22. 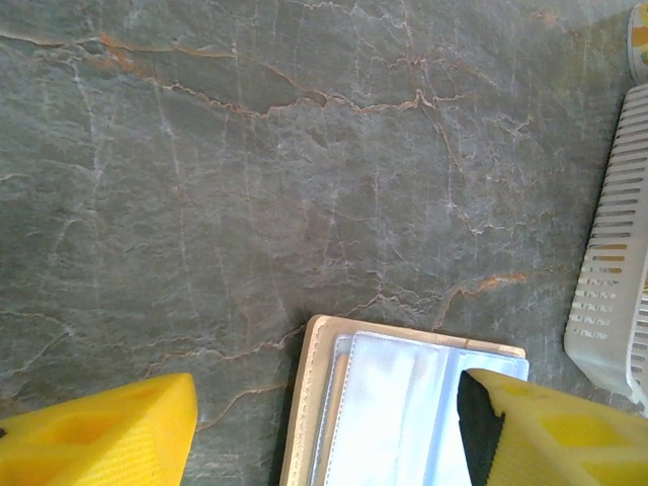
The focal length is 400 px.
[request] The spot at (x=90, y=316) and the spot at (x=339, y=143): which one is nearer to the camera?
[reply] The spot at (x=90, y=316) is closest.
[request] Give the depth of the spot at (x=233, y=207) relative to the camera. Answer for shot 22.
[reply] About 12.3 centimetres.
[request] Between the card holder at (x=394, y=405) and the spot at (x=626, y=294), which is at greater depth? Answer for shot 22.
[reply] That's the spot at (x=626, y=294).
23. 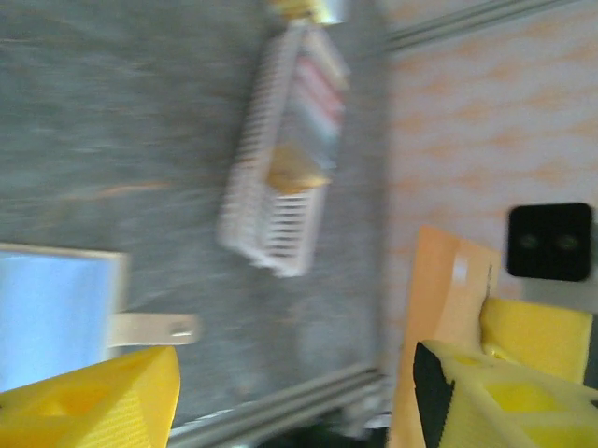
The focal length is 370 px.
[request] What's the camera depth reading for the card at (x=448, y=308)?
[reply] 11.4 centimetres.
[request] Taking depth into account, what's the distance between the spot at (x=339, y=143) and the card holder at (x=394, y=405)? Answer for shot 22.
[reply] Roughly 10.4 centimetres.
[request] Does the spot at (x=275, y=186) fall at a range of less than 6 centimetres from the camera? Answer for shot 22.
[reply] No
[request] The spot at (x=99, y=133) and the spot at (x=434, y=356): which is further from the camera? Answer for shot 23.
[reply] Probably the spot at (x=99, y=133).
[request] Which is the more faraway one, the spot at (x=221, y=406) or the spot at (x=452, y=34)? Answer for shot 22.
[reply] I'd go with the spot at (x=452, y=34).
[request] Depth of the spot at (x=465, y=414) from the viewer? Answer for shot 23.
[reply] Looks like 6.4 centimetres.
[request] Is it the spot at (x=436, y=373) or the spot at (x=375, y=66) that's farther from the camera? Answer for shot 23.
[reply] The spot at (x=375, y=66) is more distant.
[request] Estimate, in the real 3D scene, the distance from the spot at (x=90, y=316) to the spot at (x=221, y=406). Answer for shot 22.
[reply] About 4.8 centimetres apart.
